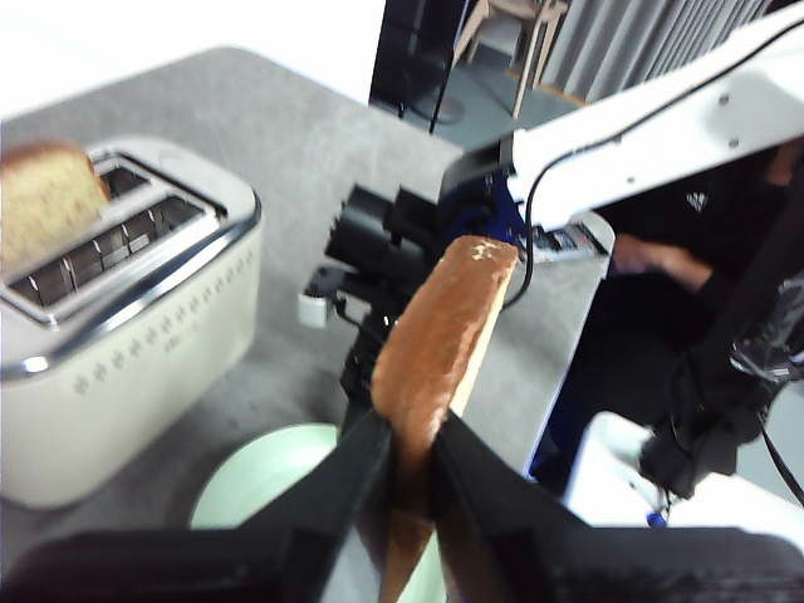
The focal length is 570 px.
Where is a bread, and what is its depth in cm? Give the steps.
Pixel: (52, 189)
Edge pixels: (54, 142), (54, 250)
Size in pixels = 250 - 142 = 108 px
True size ≈ 7.3 cm
Depth = focal length * true size / size in pixels = 570 * 7.3 / 108 = 38.5 cm
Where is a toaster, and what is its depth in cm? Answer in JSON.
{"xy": [123, 323], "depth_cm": 35.8}
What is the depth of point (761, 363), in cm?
44.4
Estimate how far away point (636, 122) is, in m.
0.339
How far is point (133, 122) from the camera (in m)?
0.822
